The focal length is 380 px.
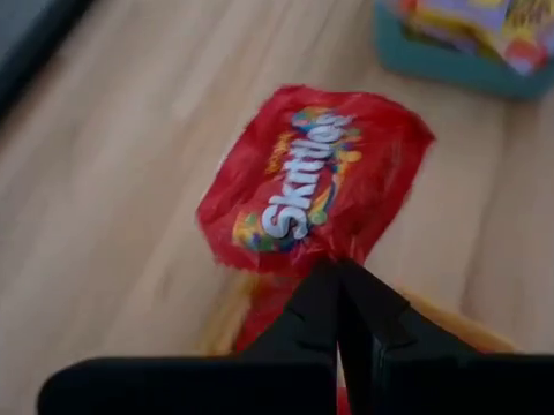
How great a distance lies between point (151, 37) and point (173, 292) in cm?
23.7

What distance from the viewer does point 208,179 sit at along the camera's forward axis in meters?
0.284

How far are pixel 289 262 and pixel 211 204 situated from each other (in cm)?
3.6

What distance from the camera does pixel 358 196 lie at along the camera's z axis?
4.45 inches

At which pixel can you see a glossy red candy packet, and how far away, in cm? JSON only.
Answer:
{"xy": [314, 178], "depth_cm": 11.8}

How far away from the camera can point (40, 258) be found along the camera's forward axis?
278 millimetres

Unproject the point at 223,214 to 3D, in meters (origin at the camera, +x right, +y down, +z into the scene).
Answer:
(-0.018, 0.003, 0.127)

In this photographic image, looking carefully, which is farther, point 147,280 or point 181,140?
point 181,140

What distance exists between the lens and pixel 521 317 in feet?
0.716

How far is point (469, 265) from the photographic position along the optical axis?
0.767ft

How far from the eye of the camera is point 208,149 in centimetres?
29.4

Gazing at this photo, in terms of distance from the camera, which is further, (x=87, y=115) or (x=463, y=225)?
(x=87, y=115)

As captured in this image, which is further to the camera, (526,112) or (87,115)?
(87,115)

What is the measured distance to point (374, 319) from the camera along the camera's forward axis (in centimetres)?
6.8

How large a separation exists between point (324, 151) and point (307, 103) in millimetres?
26

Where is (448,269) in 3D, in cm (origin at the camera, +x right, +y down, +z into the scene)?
(11.1, 4.0, 23.5)

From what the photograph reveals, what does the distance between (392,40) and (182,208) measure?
19.5 centimetres

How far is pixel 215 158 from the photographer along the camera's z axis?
0.952 feet
